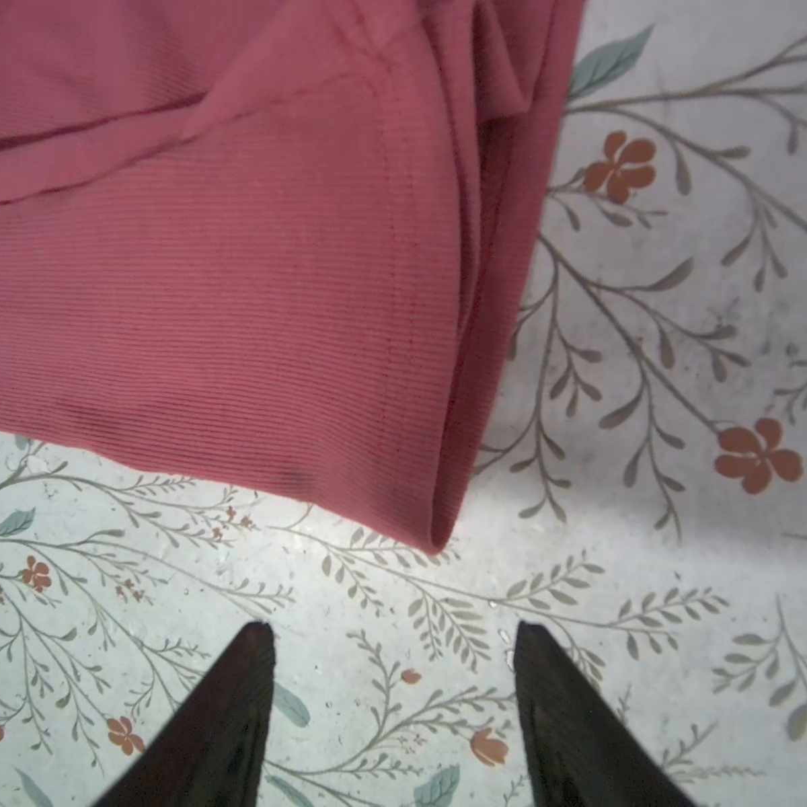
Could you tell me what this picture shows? A folded piece of reddish-pink ribbed fabric lies on a pale surface patterned with leafy vines and small rust-coloured flowers, with two dark gripper fingers at the bottom edge.
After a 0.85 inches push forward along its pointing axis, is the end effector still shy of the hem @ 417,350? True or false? true
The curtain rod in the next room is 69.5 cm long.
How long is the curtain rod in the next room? 69.5 cm
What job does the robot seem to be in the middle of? Probably folding or picking up cloth.
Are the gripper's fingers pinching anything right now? No, they're open and empty.
